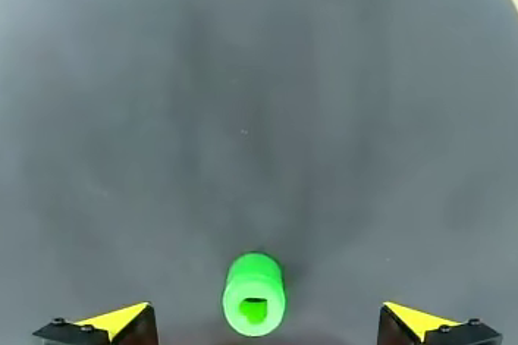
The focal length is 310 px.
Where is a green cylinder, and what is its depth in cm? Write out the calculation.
Location: (261, 294)
Edges: (223, 294), (283, 294)
Span in pixels = 283 - 223 = 60 px
Physical span ~ 2.2 cm
Depth = focal length * physical span / span in pixels = 310 * 2.2 / 60 = 11.4 cm
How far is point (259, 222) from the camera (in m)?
0.161
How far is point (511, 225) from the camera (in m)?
0.170
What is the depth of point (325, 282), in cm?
16.2
